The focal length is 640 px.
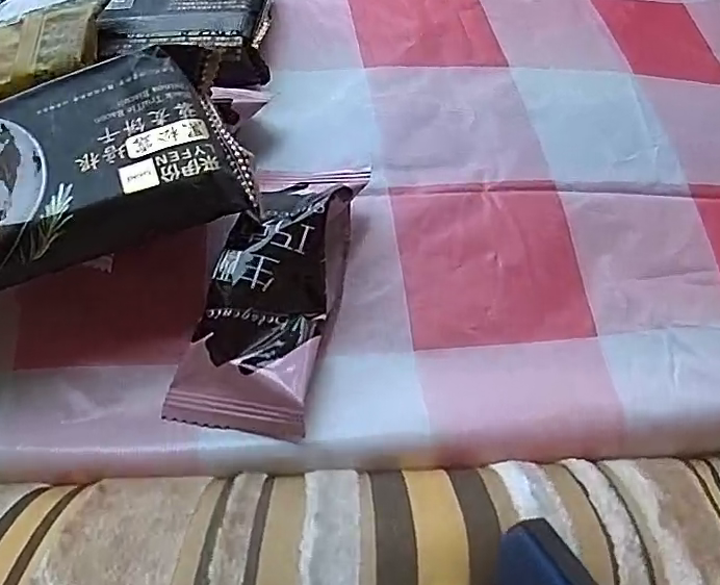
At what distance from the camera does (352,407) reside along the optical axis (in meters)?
0.161

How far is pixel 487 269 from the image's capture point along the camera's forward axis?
0.614 ft

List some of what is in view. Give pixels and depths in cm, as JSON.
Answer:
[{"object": "pink-edged dark packet", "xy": [270, 315], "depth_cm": 15.8}, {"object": "black cracker pack", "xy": [30, 191], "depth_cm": 14.7}]

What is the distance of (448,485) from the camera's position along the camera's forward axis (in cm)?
14.2

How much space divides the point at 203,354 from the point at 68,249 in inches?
1.71

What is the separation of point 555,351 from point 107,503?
124mm

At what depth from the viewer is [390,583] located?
105 millimetres

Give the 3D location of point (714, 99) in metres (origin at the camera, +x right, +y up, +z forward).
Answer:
(0.154, 0.082, 0.235)

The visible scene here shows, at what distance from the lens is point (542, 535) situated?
0.104 m

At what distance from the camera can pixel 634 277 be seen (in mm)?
189

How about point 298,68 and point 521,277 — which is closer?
point 521,277

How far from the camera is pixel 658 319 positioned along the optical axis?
7.18 inches

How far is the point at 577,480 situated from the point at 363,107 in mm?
138

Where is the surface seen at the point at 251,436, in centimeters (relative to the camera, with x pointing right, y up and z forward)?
(-2.7, -3.6, 15.5)

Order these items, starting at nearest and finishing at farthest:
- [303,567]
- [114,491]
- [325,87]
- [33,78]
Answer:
[303,567] → [114,491] → [33,78] → [325,87]

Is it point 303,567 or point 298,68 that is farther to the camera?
point 298,68

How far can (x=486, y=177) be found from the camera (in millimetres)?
203

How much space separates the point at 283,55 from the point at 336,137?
4.6 cm
